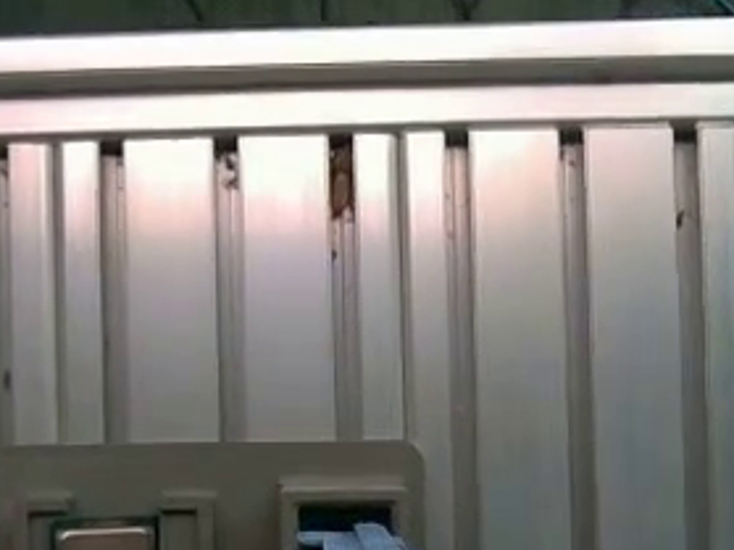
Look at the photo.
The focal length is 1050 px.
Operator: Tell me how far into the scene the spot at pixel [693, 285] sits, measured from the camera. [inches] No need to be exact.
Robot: 15 in, roughly.
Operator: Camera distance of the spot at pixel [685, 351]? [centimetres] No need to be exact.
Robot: Approximately 37 cm.
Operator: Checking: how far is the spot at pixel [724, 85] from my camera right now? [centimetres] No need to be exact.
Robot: I'd say 38 cm.
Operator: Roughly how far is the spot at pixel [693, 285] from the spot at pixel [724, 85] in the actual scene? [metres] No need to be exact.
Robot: They're about 0.07 m apart.
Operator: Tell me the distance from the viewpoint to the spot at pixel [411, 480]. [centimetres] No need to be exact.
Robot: 35 cm.
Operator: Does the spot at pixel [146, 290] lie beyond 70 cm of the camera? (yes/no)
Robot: No.
